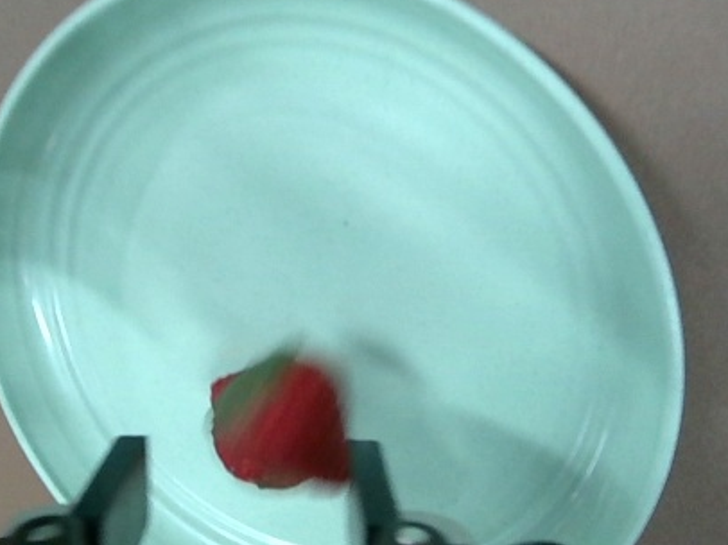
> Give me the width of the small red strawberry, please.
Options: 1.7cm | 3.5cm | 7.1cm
3.5cm
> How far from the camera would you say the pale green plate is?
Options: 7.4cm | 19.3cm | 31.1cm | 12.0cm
19.3cm
